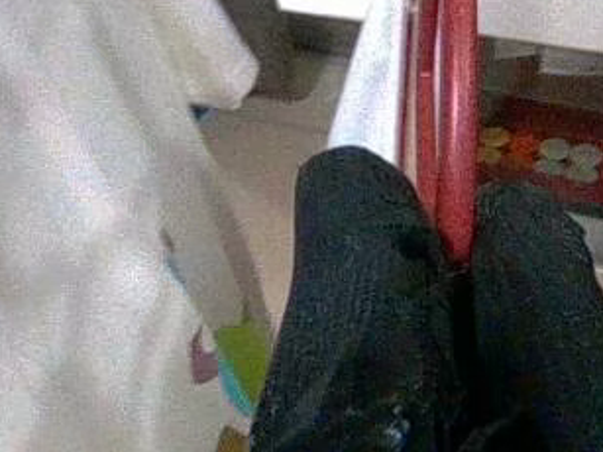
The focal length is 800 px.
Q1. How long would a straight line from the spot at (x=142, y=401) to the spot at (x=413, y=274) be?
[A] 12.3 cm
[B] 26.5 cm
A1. [B] 26.5 cm

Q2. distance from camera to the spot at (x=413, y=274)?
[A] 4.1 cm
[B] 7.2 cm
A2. [B] 7.2 cm

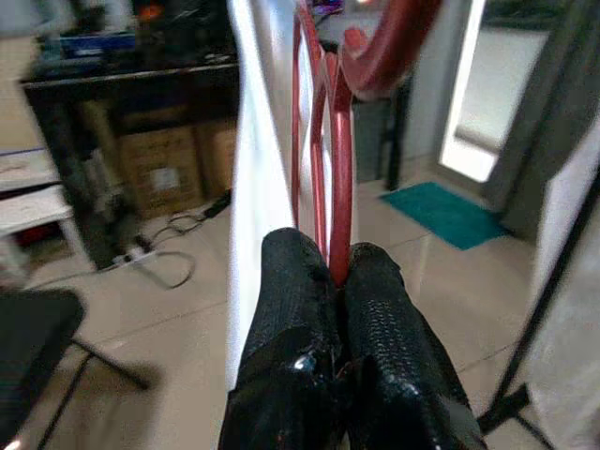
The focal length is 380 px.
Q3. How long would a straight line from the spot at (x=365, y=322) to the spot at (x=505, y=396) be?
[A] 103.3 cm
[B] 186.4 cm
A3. [A] 103.3 cm

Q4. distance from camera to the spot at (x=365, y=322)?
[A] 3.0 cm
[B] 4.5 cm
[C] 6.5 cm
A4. [C] 6.5 cm

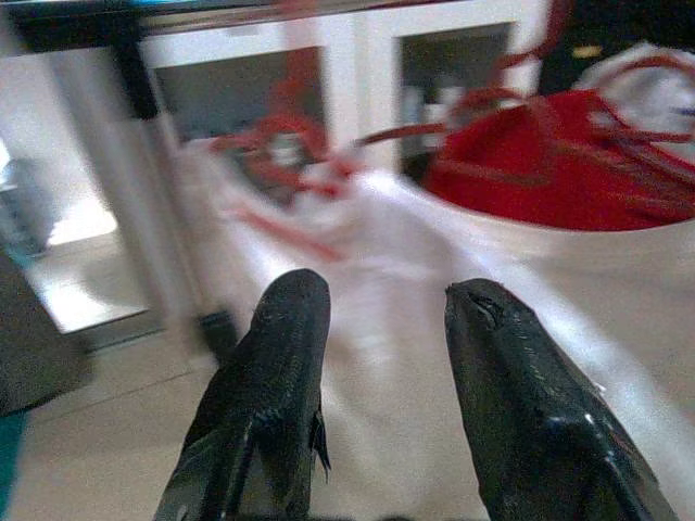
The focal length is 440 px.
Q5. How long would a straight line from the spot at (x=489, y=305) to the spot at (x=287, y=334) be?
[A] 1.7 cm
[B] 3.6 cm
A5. [B] 3.6 cm

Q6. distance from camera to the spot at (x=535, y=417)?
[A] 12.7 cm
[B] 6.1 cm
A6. [B] 6.1 cm

